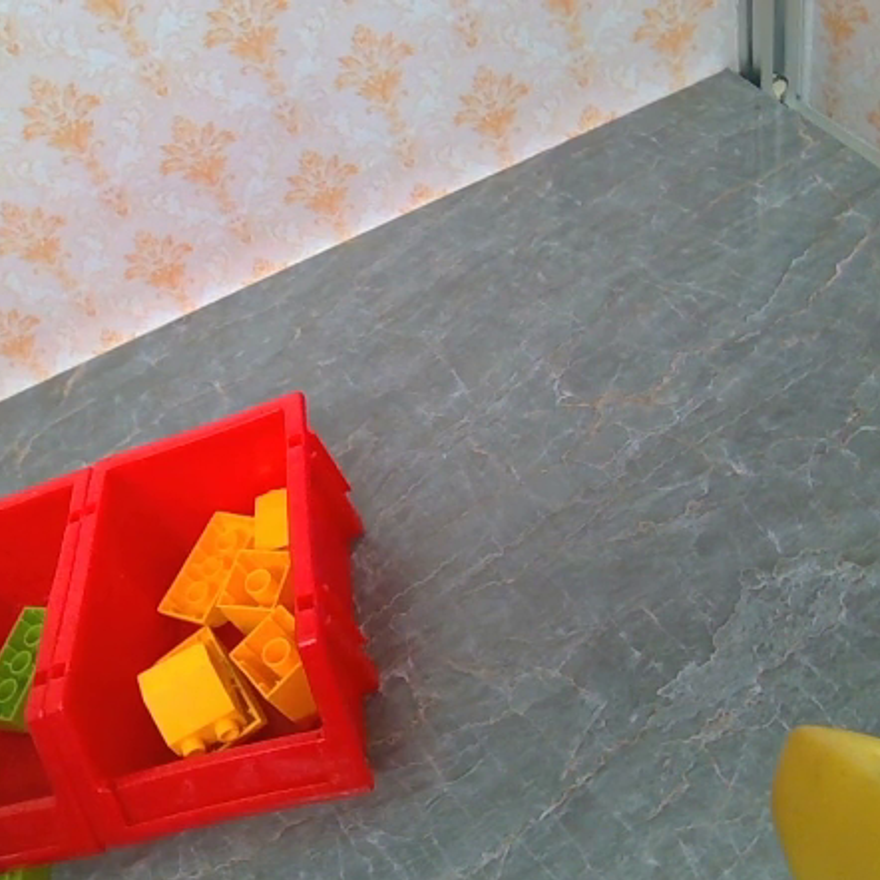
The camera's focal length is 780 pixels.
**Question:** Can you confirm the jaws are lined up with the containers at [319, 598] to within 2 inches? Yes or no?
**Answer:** no

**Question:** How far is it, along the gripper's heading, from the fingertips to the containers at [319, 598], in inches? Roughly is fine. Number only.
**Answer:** 7

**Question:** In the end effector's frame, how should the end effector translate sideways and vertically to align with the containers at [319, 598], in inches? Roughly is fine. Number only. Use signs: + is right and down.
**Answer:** -1, 4

